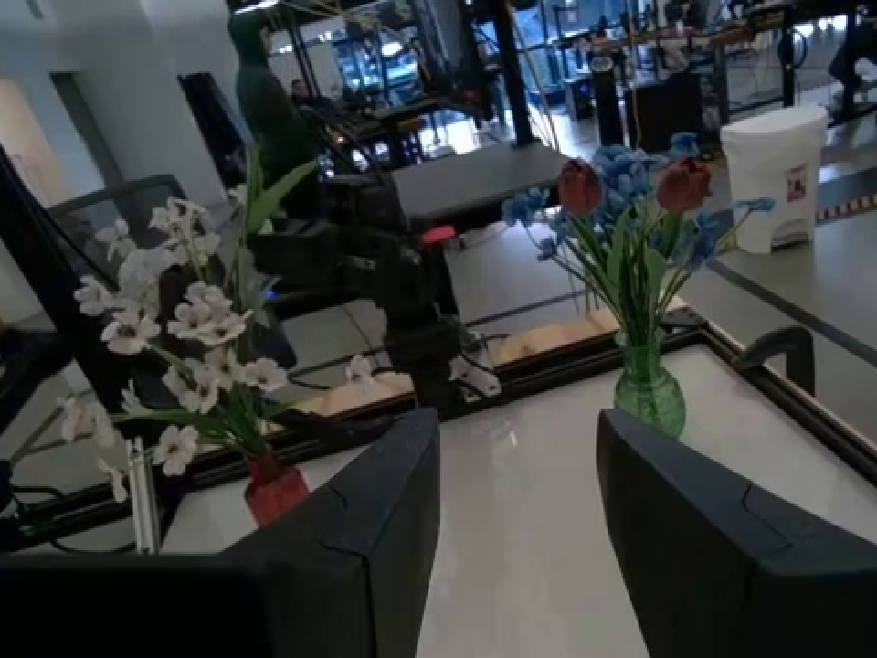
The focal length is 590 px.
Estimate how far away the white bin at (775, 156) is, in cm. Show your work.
Physical size ≈ 66.2 cm
Edge pixels: (771, 112), (789, 243)
Apparent size = √((789 − 771)² + (243 − 112)²) = 132 px
Depth = focal length × physical size ÷ apparent size = 590 × 66.2 ÷ 132 = 295.9 cm
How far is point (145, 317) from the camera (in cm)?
46.5
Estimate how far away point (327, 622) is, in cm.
4.5
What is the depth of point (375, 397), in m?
0.857
